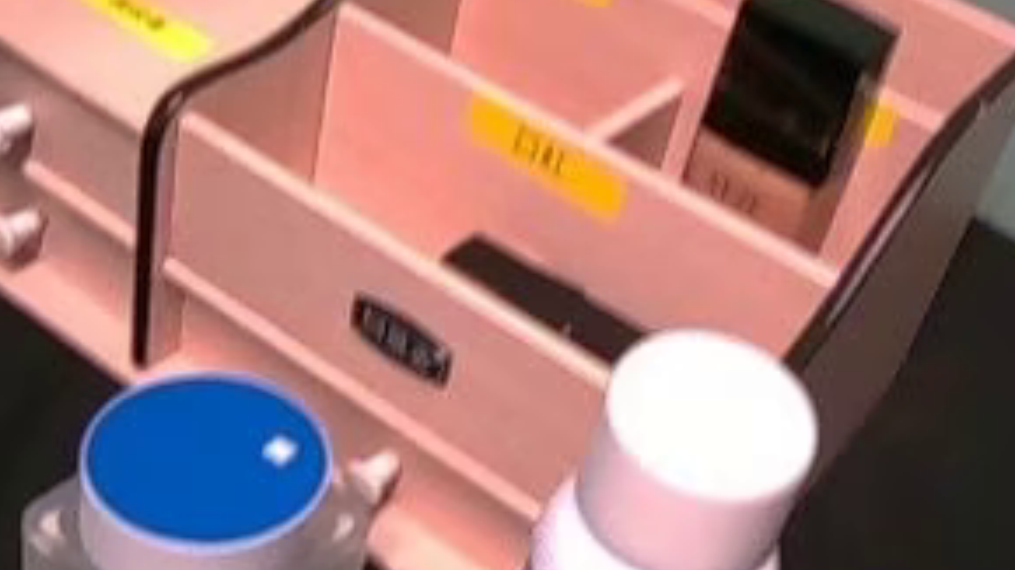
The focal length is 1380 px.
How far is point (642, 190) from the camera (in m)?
0.35
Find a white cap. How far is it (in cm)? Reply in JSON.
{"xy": [705, 442], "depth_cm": 21.5}
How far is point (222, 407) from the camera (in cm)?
31.6
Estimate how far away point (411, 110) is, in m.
0.38
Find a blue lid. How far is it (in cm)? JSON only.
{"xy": [201, 459], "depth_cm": 30.2}
